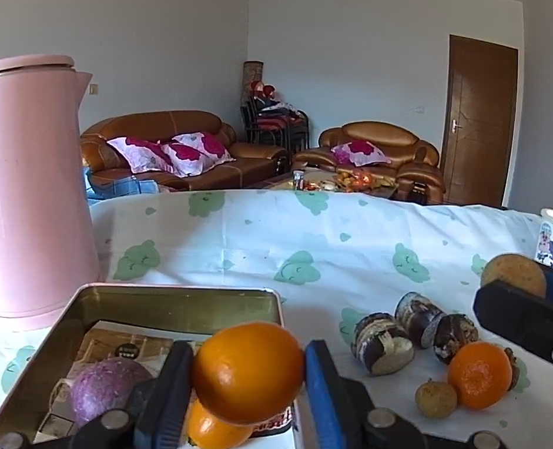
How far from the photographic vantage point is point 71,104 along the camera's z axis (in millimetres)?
261

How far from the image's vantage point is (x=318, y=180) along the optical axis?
2293 millimetres

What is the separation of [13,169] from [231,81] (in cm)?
446.7

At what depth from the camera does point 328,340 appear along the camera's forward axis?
277 millimetres

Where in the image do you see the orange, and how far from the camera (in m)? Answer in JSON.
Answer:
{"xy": [248, 372], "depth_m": 0.100}

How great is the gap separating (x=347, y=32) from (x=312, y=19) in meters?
0.492

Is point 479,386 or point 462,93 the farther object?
point 462,93

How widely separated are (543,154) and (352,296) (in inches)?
147.57

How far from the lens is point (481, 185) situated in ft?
12.801

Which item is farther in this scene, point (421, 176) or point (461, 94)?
point (461, 94)

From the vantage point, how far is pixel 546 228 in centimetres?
38.6

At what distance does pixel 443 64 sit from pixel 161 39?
10.345 feet

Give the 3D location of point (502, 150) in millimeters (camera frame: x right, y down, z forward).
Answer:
(2753, -963, 3700)

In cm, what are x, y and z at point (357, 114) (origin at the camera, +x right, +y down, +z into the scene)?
(100.6, -135.8, 422.2)

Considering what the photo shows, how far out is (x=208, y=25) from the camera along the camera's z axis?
3690mm

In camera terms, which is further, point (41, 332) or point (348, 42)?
point (348, 42)

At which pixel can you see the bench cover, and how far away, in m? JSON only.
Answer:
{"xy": [318, 246], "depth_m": 0.425}

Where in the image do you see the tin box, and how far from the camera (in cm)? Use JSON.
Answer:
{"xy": [165, 296], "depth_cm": 25.2}

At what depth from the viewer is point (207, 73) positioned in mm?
3826

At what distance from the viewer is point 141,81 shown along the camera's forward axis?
2972mm

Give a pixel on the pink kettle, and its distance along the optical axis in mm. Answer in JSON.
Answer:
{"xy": [24, 193], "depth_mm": 232}
